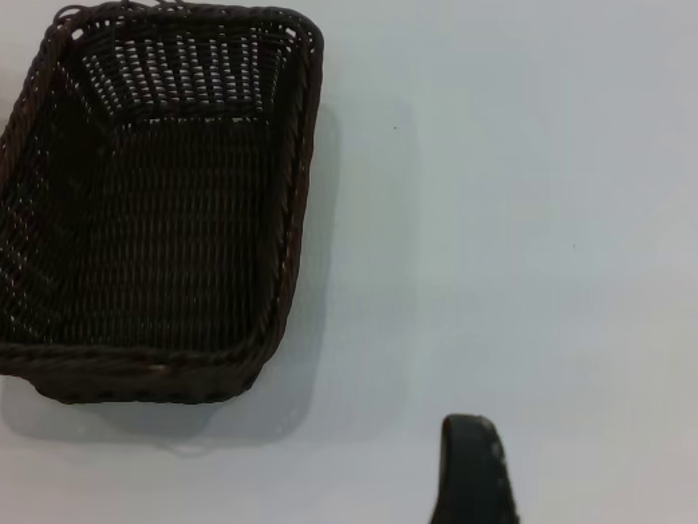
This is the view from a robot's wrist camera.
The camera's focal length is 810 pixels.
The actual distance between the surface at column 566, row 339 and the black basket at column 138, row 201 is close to 32.2 cm.
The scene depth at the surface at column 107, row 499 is 49.5 cm.
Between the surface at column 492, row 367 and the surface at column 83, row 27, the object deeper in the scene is the surface at column 83, row 27.
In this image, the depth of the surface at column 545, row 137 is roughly 62.4 cm.
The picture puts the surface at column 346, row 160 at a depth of 62.1 cm.
